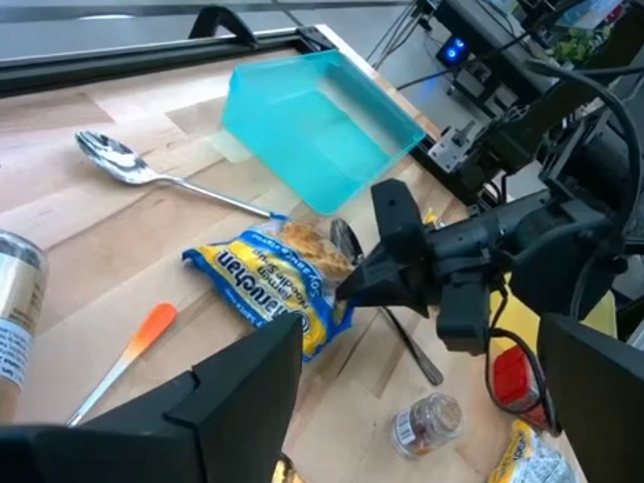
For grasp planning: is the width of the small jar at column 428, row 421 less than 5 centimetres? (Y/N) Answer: Y.
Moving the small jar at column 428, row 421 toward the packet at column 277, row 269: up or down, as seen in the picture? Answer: Up.
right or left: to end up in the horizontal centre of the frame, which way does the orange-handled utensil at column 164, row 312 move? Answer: Right.
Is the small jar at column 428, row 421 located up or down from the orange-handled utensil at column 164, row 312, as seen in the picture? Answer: Down.
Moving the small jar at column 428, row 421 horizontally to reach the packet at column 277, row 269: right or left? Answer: Left.
